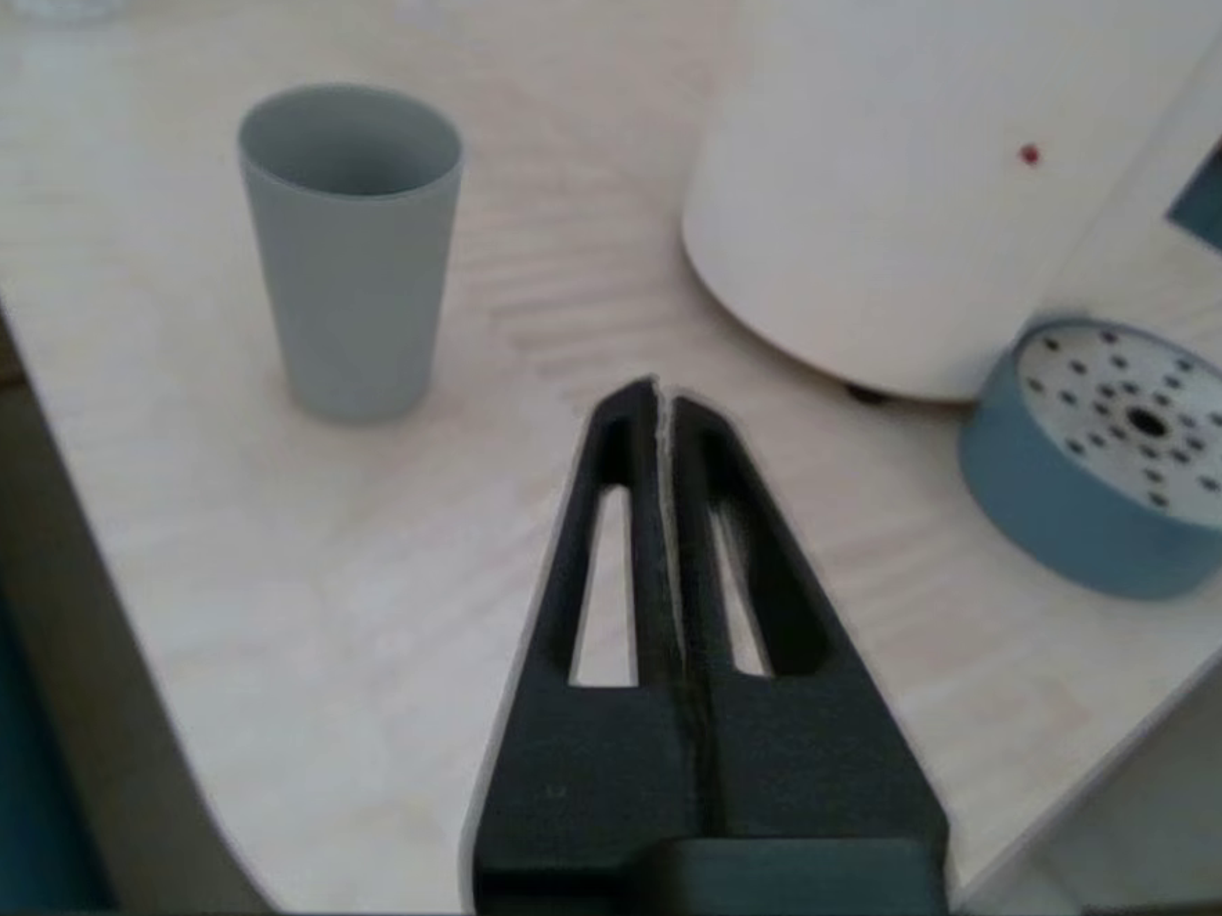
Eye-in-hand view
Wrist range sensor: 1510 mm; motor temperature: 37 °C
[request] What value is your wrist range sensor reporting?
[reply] The wrist range sensor is reporting 1510 mm.
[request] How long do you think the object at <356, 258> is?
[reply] 12.9 cm
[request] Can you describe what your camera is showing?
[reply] A black gripper points over a pale, wood-grained surface holding a grey cup, a large white rounded object with a small red dot, and a round blue object with a white top full of dark holes.
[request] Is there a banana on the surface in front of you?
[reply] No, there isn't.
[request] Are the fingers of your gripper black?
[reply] Yes, your gripper's fingers are black.
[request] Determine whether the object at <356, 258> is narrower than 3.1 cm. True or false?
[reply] false
